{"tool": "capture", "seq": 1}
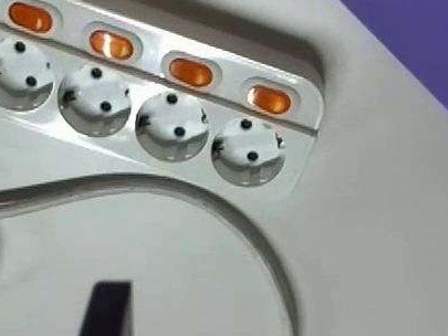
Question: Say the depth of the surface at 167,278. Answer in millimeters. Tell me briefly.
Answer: Depth: 515 mm.

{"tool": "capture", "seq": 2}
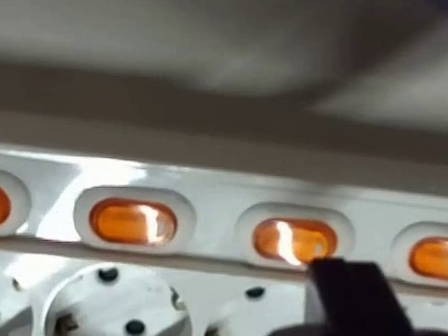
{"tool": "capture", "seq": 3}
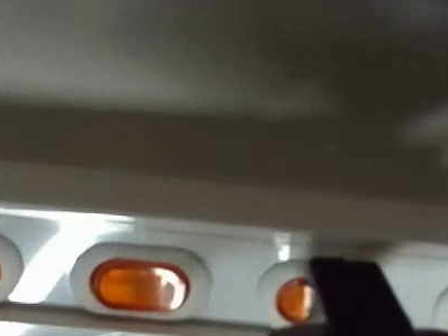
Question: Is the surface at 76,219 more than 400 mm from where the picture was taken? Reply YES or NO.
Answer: NO

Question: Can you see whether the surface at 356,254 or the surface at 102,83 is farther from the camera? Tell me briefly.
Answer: the surface at 102,83

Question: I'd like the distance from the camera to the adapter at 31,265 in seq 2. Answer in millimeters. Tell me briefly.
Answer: About 210 mm from the camera.

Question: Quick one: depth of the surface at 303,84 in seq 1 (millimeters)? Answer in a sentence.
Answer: The camera is 425 mm from the surface at 303,84 in seq 1.

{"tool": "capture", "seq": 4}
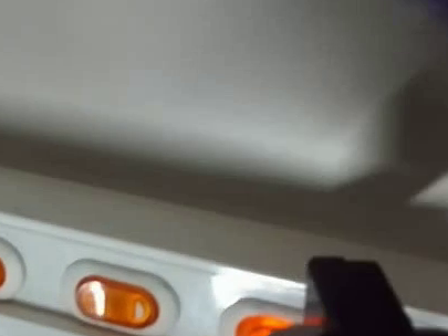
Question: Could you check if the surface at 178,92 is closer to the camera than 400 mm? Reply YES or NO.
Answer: YES

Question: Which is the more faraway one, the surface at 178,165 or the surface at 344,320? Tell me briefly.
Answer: The surface at 178,165.

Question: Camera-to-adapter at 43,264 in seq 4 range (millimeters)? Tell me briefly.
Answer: Its depth is about 208 mm.

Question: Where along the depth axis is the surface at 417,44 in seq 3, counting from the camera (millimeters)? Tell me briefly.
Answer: The surface at 417,44 in seq 3 sits about 212 mm away.

